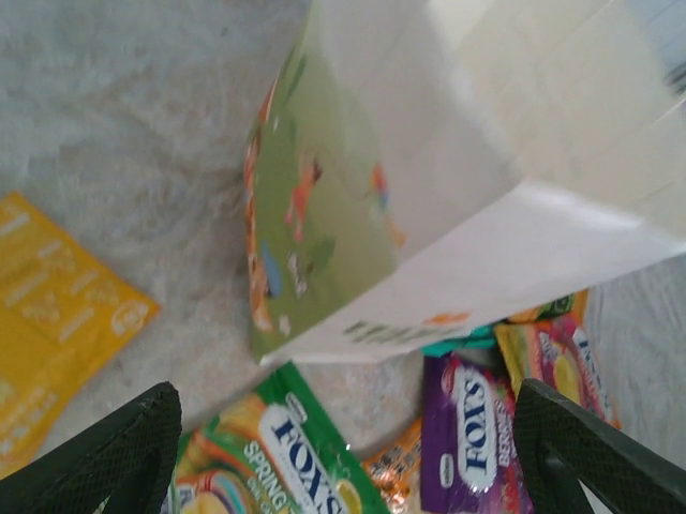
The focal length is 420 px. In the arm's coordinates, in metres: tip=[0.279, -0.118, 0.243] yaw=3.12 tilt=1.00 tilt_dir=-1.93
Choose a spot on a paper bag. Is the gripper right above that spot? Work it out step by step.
Paper bag: pixel (463, 163)
Spot straight below the gripper: (195, 437)
Offset right in the image ≈ 0.033 m
Offset up in the image ≈ 0.069 m
Image right, in the arm's axes = (cos(yaw), sin(yaw)) = (cos(3.12), sin(3.12)) = (-1.000, 0.022)
Image up, in the arm's axes = (-sin(yaw), cos(yaw)) = (-0.022, -1.000)
Move = offset right × image right + offset up × image up = 0.033 × (-1.000, 0.022) + 0.069 × (-0.022, -1.000) = (-0.035, -0.068) m
Target = tip + move = (0.279, -0.118) + (-0.035, -0.068) = (0.244, -0.186) m
Length of the move = √((-0.035)² + (-0.068)²) = 0.076 m
Lined up (within 0.02 m)? 0.076 ≥ 0.02, so no
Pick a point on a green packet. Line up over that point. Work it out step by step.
Green packet: pixel (272, 454)
Spot straight below the gripper: (195, 437)
Offset right in the image ≈ 0.051 m
Offset up in the image ≈ -0.010 m
Image right, in the arm's axes = (cos(yaw), sin(yaw)) = (cos(3.12), sin(3.12)) = (-1.000, 0.022)
Image up, in the arm's axes = (-sin(yaw), cos(yaw)) = (-0.022, -1.000)
Move = offset right × image right + offset up × image up = 0.051 × (-1.000, 0.022) + (-0.010) × (-0.022, -1.000) = (-0.051, 0.011) m
Target = tip + move = (0.279, -0.118) + (-0.051, 0.011) = (0.228, -0.107) m
Length of the move = √((-0.051)² + 0.011²) = 0.052 m
Lined up already (within 0.02 m)? 0.052 ≥ 0.02, so no
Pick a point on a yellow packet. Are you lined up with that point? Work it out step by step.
Yellow packet: pixel (70, 315)
Spot straight below the gripper: (195, 437)
Offset right in the image ≈ -0.087 m
Offset up in the image ≈ 0.069 m
Image right, in the arm's axes = (cos(yaw), sin(yaw)) = (cos(3.12), sin(3.12)) = (-1.000, 0.022)
Image up, in the arm's axes = (-sin(yaw), cos(yaw)) = (-0.022, -1.000)
Move = offset right × image right + offset up × image up = -0.087 × (-1.000, 0.022) + 0.069 × (-0.022, -1.000) = (0.085, -0.071) m
Target = tip + move = (0.279, -0.118) + (0.085, -0.071) = (0.364, -0.189) m
Length of the move = √(0.085² + (-0.071)²) = 0.111 m
Lined up (within 0.02 m)? 0.111 ≥ 0.02, so no
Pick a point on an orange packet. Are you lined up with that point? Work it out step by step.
Orange packet: pixel (391, 468)
Spot straight below the gripper: (195, 437)
Offset right in the image ≈ 0.148 m
Offset up in the image ≈ -0.020 m
Image right, in the arm's axes = (cos(yaw), sin(yaw)) = (cos(3.12), sin(3.12)) = (-1.000, 0.022)
Image up, in the arm's axes = (-sin(yaw), cos(yaw)) = (-0.022, -1.000)
Move = offset right × image right + offset up × image up = 0.148 × (-1.000, 0.022) + (-0.020) × (-0.022, -1.000) = (-0.148, 0.023) m
Target = tip + move = (0.279, -0.118) + (-0.148, 0.023) = (0.131, -0.095) m
Length of the move = √((-0.148)² + 0.023²) = 0.150 m
Lined up (within 0.02 m)? 0.150 ≥ 0.02, so no
